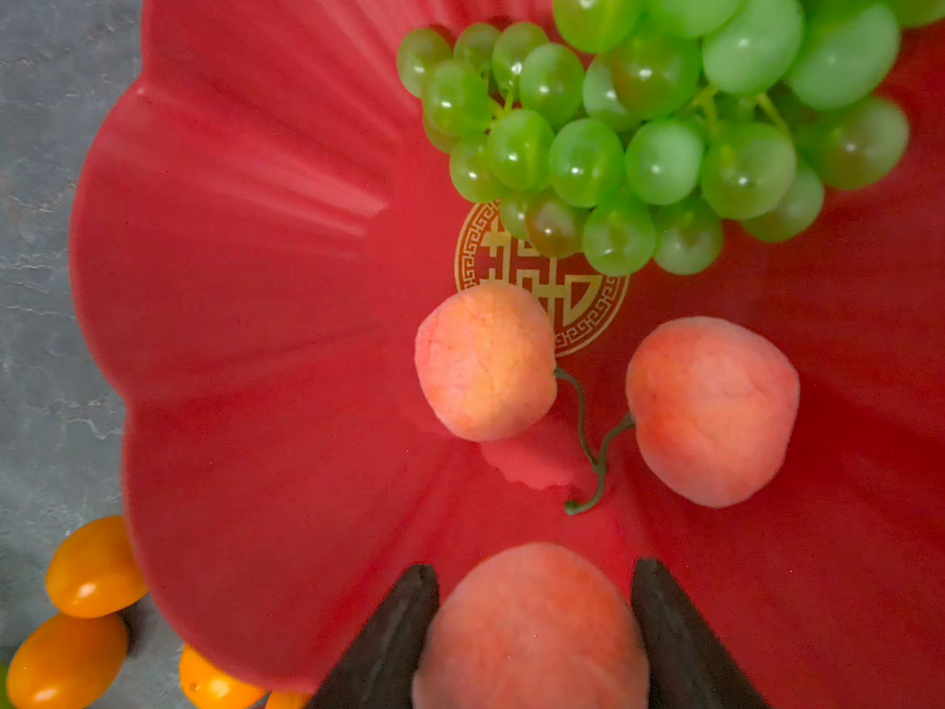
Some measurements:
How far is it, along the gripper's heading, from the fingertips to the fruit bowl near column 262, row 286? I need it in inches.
Looks like 2.9 in.
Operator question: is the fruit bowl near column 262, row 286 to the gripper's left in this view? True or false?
True.
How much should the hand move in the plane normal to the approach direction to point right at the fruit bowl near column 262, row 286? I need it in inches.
Move 3.6 in to the left and 1.4 in up.
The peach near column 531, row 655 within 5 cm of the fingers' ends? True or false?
True.
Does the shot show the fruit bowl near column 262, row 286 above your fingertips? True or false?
True.
